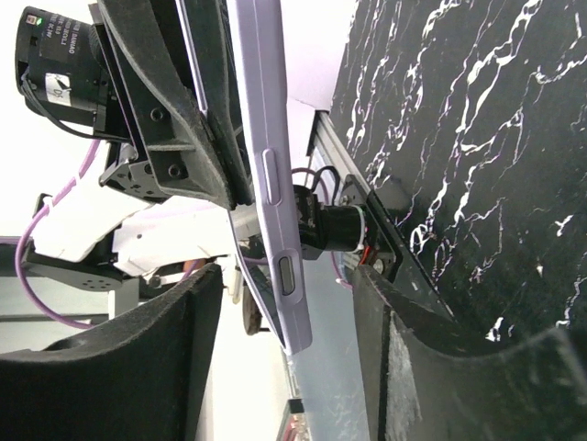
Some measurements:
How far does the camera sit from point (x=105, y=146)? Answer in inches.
14 inches.
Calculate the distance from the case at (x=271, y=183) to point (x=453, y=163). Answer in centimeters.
30 centimeters.
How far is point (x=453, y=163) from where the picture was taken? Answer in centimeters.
36 centimeters.
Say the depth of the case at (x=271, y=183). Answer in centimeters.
11 centimeters.
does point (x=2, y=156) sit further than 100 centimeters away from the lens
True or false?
False.
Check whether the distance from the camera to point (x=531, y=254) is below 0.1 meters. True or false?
False.
